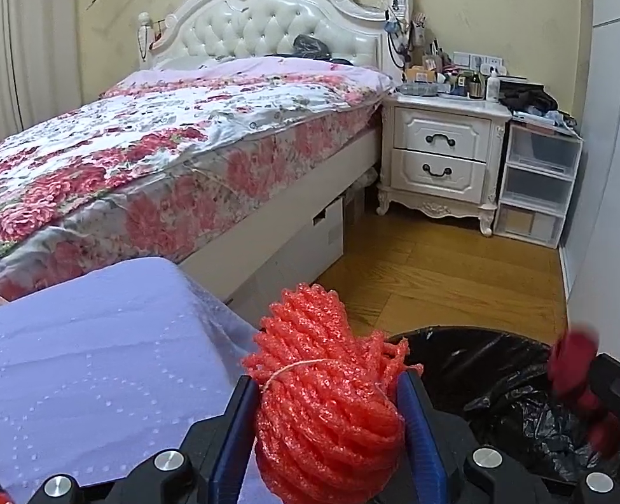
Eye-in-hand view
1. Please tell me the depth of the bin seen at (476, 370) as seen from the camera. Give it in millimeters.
approximately 341 mm
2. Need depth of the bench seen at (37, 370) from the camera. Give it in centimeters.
approximately 21.3 cm
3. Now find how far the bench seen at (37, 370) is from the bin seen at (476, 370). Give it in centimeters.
approximately 37.6 cm
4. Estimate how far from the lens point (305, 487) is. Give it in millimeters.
approximately 86 mm
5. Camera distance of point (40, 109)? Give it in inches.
approximately 89.4 in
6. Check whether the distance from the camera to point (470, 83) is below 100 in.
yep
